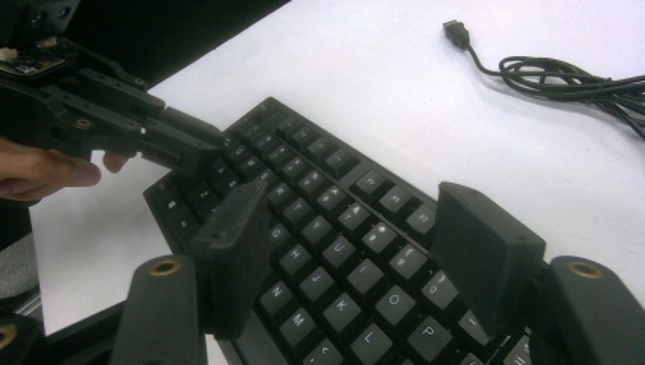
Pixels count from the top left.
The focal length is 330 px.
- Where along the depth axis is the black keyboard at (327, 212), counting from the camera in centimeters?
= 18.4
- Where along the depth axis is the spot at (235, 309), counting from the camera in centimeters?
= 7.0
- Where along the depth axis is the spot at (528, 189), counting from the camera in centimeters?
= 18.4
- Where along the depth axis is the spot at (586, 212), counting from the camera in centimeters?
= 16.7
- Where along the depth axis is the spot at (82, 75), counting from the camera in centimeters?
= 19.7
